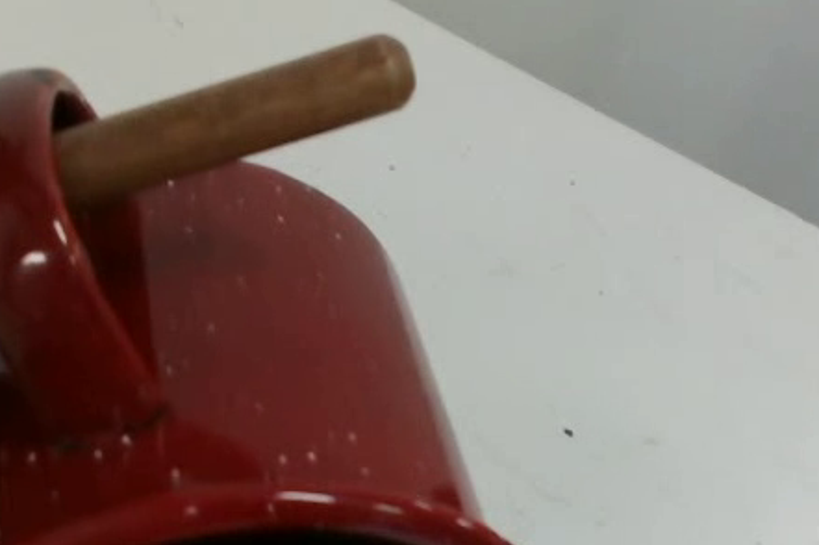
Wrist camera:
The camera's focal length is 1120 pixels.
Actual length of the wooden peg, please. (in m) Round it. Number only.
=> 0.04
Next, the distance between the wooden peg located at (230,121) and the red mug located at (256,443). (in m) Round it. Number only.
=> 0.04
